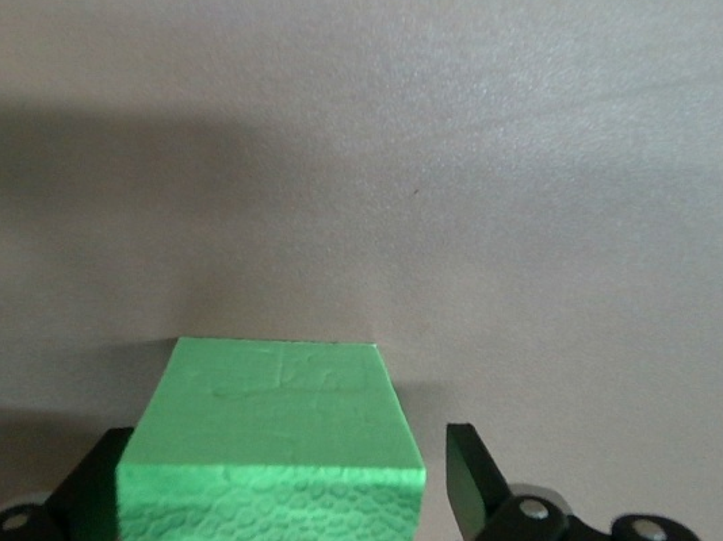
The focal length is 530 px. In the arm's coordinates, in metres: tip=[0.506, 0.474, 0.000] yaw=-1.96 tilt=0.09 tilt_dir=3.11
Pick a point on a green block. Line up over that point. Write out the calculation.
Green block: pixel (271, 455)
Spot straight below the gripper: (292, 429)
Offset right in the image ≈ -0.002 m
Offset up in the image ≈ 0.029 m, ignoring height (the point only appears below the landing spot because of the viewpoint)
Image right, in the arm's axes = (cos(yaw), sin(yaw)) = (cos(-1.96), sin(-1.96)) = (-0.379, -0.925)
Image up, in the arm's axes = (-sin(yaw), cos(yaw)) = (0.925, -0.379)
Move = offset right × image right + offset up × image up = -0.002 × (-0.379, -0.925) + 0.029 × (0.925, -0.379) = (0.028, -0.009) m
Target = tip + move = (0.506, 0.474) + (0.028, -0.009) = (0.534, 0.465) m
Length of the move = √(0.028² + (-0.009)²) = 0.029 m
Lined up before the move (within 0.02 m)? 0.029 ≥ 0.02, so no
